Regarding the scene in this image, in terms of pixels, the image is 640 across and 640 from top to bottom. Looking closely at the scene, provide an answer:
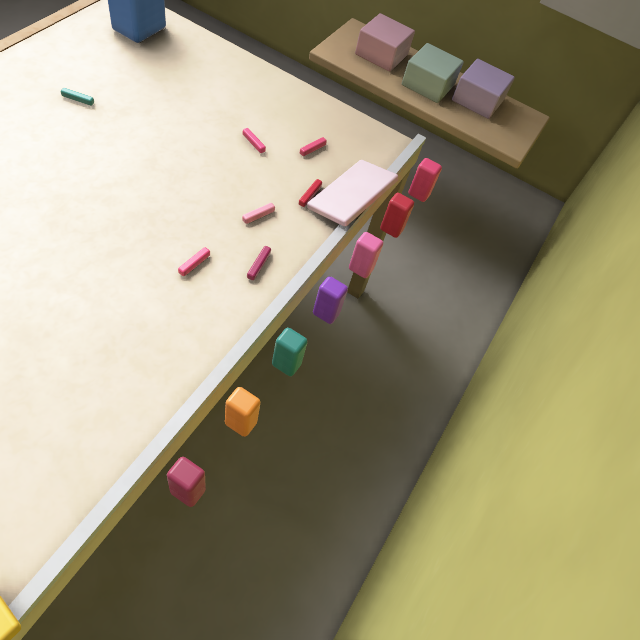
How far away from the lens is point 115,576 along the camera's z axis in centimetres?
175.9

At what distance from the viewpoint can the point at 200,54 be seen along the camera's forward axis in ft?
6.352

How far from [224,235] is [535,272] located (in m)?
1.441

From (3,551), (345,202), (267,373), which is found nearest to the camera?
(3,551)

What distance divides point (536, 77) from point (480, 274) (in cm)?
94.1

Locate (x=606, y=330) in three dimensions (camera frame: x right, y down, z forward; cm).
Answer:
(45.8, 1.7, 92.2)

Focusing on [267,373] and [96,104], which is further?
[267,373]

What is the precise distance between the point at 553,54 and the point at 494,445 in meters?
2.068

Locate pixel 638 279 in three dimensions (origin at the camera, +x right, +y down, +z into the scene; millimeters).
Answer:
(508, -65, 919)

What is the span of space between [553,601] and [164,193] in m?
1.364

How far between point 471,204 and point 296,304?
1.687 m

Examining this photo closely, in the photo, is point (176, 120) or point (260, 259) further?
point (176, 120)

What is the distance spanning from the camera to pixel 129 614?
1.711 m

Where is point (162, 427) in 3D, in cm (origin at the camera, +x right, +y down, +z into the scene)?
(-33.6, 22.9, 123.0)

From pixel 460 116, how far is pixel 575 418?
1716mm

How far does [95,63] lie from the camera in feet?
5.996

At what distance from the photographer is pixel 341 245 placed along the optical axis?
161.2cm

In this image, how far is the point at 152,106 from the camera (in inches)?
69.37

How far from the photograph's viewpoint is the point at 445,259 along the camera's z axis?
2.666m

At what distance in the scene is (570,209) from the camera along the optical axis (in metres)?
2.549

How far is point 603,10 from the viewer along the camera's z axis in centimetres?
225.0

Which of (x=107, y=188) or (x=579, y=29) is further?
(x=579, y=29)

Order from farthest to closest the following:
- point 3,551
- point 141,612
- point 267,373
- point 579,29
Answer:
point 579,29 → point 267,373 → point 141,612 → point 3,551
